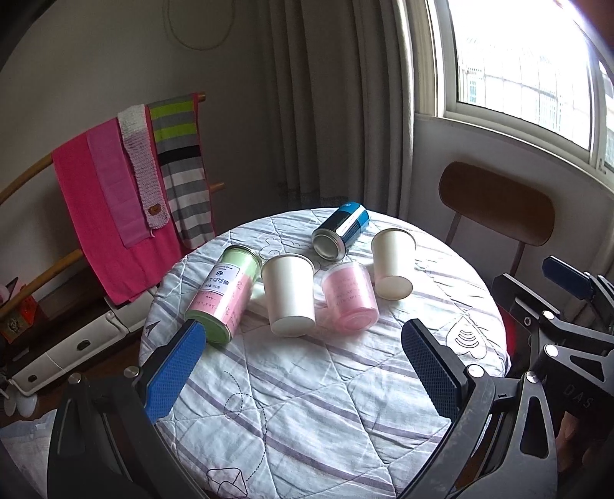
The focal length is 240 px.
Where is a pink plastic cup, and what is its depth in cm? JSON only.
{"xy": [350, 301], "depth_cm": 25.0}
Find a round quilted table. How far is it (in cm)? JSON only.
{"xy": [307, 403], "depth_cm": 20.5}
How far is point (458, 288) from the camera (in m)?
0.303
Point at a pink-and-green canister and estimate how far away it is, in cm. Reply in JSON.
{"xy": [223, 294], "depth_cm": 26.6}
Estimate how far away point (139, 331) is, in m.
1.007
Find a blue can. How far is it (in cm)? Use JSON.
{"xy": [340, 230], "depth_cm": 36.6}
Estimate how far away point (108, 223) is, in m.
0.754
